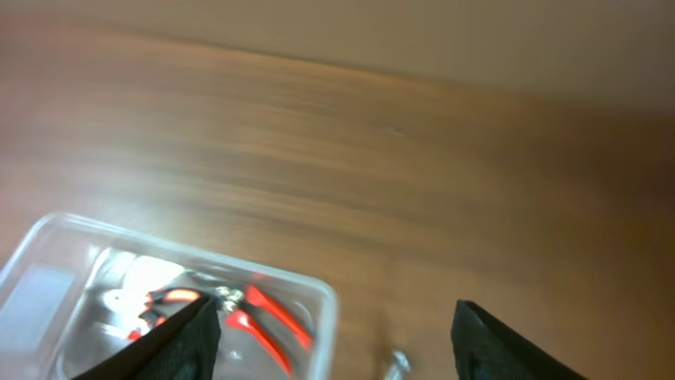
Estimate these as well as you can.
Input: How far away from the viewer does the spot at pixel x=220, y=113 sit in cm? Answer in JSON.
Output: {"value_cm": 51.0}
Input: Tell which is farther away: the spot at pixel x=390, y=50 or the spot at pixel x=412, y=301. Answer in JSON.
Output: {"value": "spot at pixel x=390, y=50"}
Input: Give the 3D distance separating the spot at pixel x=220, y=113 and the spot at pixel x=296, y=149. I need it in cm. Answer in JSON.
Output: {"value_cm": 13.0}
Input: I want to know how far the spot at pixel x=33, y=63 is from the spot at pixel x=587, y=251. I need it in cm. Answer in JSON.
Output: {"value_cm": 86.0}
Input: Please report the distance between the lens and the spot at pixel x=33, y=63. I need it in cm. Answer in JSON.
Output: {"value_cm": 53.6}
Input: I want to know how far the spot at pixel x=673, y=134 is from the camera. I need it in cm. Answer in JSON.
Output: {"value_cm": 51.6}
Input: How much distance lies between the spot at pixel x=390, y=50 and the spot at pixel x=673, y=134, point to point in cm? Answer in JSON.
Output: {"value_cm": 44.9}
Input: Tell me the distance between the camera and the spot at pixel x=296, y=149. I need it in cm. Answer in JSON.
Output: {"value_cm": 49.0}
